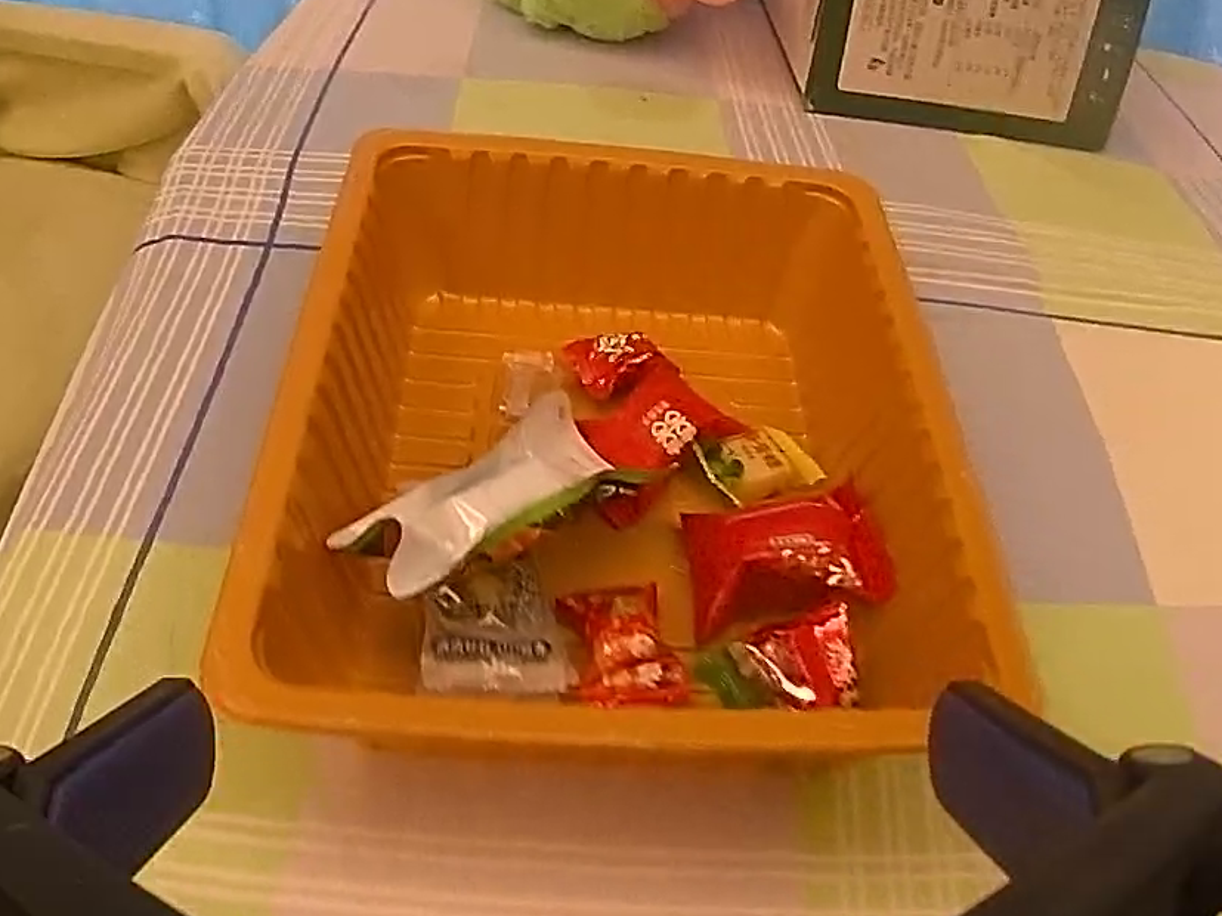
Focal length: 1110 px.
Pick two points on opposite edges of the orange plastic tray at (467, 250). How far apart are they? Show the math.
True size ≈ 21.5 cm
Edge pixels: (266, 429), (974, 480)
Size in the image = √((974 − 266)² + (480 − 429)²) = 710 px
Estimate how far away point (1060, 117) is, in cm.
62.2
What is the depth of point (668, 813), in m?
0.308
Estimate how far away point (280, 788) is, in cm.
30.1
